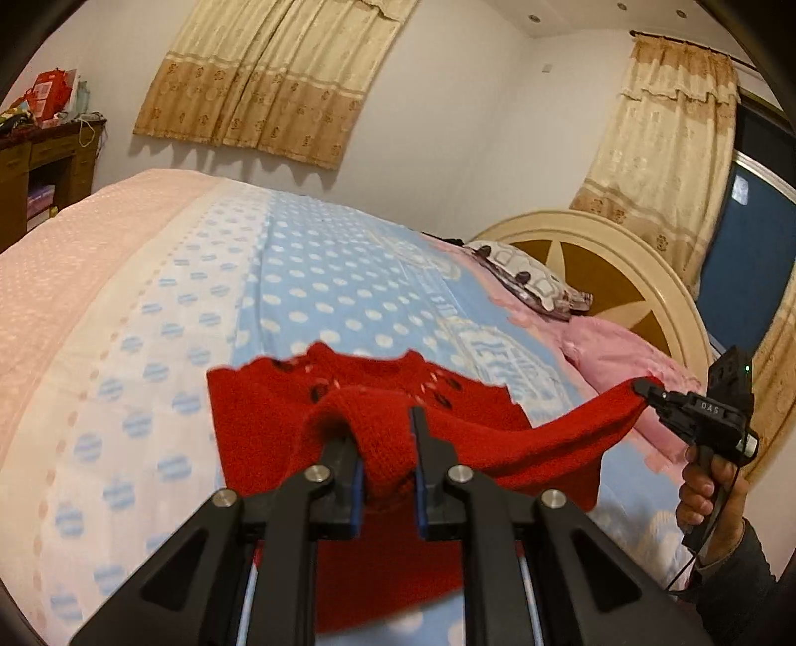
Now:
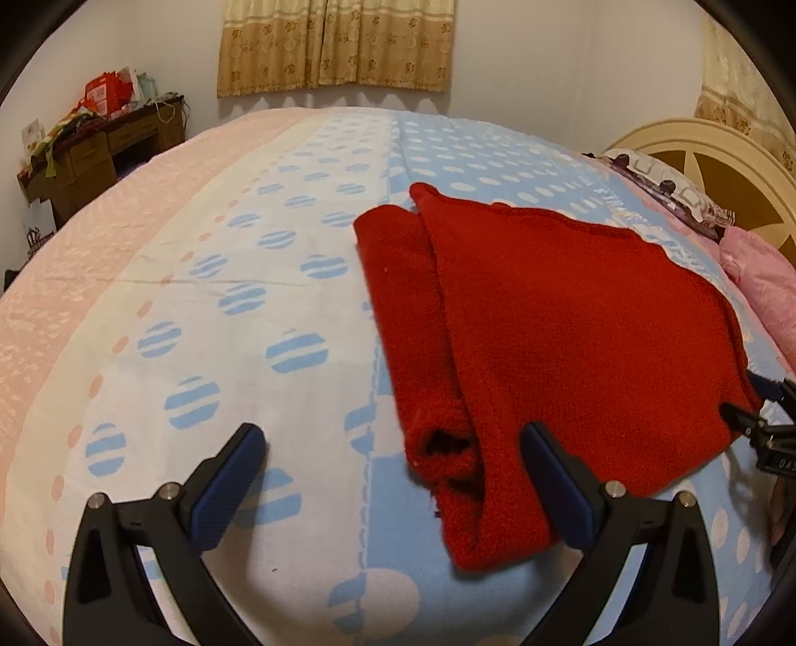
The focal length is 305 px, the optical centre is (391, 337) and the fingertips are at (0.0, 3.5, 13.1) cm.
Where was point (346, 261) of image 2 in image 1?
[200, 400]
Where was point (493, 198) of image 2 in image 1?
[320, 330]
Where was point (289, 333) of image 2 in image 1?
[169, 453]
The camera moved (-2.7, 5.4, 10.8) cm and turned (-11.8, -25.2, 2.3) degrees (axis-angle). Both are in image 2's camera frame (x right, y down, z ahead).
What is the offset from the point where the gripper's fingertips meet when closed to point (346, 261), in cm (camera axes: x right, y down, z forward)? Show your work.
Match in image 1: (200, 400)
Lens distortion: too large to triangulate
Estimated depth ≈ 18.5 cm
Right of the camera ≈ -2.8 cm
Down from the camera ≈ -4.8 cm
From the fingertips = (right, down, depth) - fingertips = (-2.8, -4.8, 18.5) - (0.0, 3.5, 13.1) = (-2.8, -8.3, 5.4) cm
Would closing now pinch that exact spot? no
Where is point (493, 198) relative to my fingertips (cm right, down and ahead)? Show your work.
Match in image 1: (320, 330)
Lens distortion: too large to triangulate
Estimated depth ≈ 28.8 cm
Right of the camera ≈ 10.9 cm
Down from the camera ≈ -14.9 cm
From the fingertips = (right, down, depth) - fingertips = (10.9, -14.9, 28.8) - (0.0, 3.5, 13.1) = (10.9, -18.4, 15.7) cm
Would closing now pinch that exact spot? no
